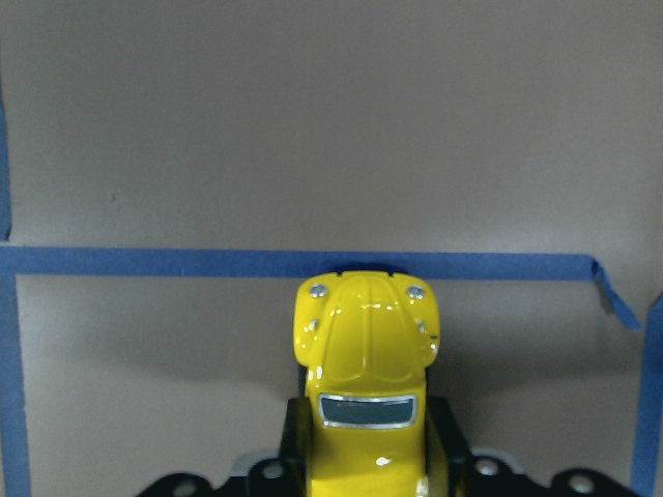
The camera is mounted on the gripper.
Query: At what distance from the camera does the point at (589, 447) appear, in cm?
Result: 18.9 centimetres.
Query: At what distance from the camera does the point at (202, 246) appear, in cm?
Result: 17.6 centimetres.
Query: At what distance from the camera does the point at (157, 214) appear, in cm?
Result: 17.4 centimetres.
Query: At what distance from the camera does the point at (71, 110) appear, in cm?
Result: 16.9 centimetres.
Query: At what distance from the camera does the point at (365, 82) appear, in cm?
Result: 17.0 centimetres.
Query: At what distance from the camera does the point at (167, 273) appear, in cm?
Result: 17.7 centimetres.
